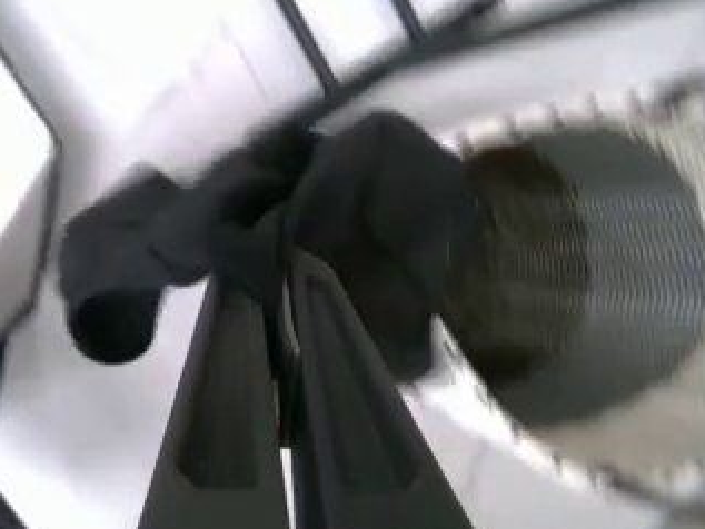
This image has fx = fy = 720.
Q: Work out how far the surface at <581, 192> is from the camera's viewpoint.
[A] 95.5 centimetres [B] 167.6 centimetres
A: A
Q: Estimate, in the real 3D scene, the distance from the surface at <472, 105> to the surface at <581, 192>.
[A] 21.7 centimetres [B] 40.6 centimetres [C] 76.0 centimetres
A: A
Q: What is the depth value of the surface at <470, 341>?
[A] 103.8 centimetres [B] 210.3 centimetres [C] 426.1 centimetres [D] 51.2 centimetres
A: A
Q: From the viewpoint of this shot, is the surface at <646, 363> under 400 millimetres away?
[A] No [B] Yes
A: A
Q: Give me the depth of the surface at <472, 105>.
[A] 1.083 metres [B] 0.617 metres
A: A
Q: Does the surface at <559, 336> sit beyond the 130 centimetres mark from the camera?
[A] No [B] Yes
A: A
